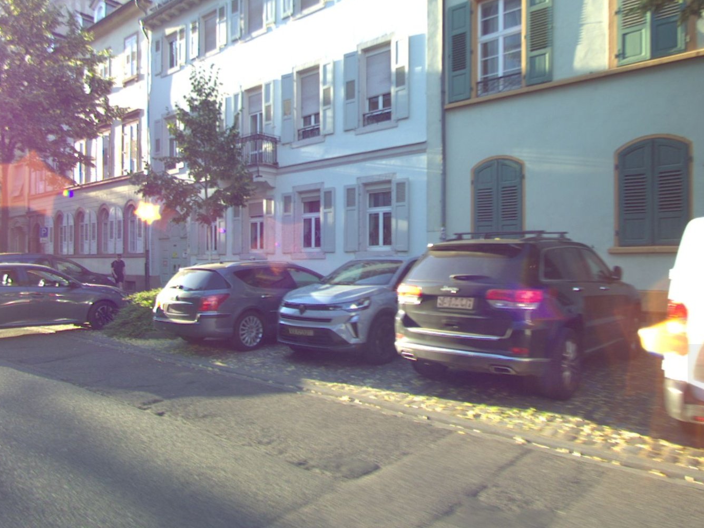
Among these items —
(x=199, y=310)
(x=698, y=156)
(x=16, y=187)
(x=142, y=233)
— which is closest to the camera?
(x=199, y=310)

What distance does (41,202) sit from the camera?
1188 inches

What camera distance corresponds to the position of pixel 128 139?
23595mm

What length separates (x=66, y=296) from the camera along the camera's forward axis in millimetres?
10800

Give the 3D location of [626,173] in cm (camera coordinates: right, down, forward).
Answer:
(553, -179, 1076)

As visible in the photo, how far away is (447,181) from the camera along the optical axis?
13.3m

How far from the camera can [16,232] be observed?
32.3 m

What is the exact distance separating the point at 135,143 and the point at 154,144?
1.88 meters

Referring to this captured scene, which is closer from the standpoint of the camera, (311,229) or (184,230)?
(311,229)

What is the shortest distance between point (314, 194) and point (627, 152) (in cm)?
885

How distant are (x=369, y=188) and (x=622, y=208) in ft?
21.8

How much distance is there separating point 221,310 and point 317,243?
8453 millimetres

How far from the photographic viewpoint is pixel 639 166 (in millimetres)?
10595

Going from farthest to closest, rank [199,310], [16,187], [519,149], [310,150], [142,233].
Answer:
[16,187] → [142,233] → [310,150] → [519,149] → [199,310]

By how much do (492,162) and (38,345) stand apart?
1025 cm

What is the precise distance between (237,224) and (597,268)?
13.8 metres

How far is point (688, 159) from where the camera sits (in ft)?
33.1

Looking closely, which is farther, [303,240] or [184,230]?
[184,230]

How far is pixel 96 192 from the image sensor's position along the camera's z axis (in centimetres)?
2569

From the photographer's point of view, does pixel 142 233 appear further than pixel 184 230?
Yes

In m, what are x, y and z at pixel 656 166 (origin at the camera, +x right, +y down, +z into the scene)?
(5.92, -1.85, 10.42)

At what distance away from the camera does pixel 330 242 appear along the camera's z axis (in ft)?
51.8

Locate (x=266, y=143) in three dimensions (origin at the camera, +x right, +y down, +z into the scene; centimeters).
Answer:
(-288, -395, 1754)
